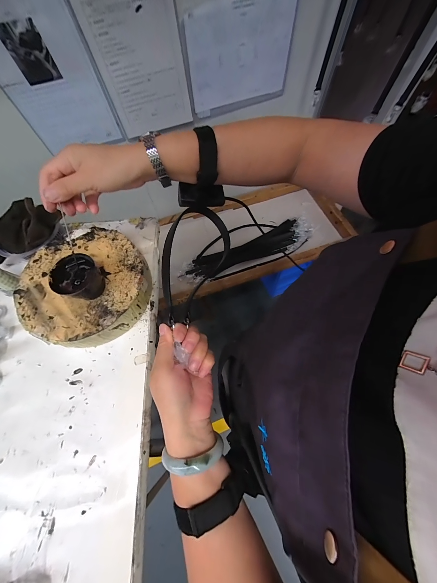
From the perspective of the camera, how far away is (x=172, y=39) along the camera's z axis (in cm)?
53.0

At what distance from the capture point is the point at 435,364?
0.448ft

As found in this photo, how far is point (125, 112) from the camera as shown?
61.9 centimetres

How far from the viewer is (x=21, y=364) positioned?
35.3 centimetres

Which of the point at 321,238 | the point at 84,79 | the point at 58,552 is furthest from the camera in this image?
the point at 321,238

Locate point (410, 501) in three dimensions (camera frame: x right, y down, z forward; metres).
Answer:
(0.095, 0.103, 0.109)

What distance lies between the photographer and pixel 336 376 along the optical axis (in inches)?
5.41

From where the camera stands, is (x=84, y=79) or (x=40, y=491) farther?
(x=84, y=79)

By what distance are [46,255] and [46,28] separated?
0.50 metres

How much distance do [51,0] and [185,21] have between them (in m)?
0.27

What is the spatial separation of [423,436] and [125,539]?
0.35m

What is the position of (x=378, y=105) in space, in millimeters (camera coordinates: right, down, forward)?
(415, -482, 574)

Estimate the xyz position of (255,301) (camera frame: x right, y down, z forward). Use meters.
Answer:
(0.246, 0.066, 1.458)

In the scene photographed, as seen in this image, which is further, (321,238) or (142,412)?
(321,238)

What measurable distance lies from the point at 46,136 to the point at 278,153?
674 mm

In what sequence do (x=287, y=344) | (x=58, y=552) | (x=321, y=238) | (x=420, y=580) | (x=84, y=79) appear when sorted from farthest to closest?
(x=321, y=238)
(x=84, y=79)
(x=58, y=552)
(x=287, y=344)
(x=420, y=580)

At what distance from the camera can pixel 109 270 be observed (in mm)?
360

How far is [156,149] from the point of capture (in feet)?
0.84

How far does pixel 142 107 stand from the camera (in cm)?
61.5

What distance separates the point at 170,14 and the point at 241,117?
0.31 metres

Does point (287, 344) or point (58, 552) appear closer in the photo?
point (287, 344)

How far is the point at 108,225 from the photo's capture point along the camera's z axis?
0.46 meters

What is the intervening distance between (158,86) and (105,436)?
80.3 centimetres
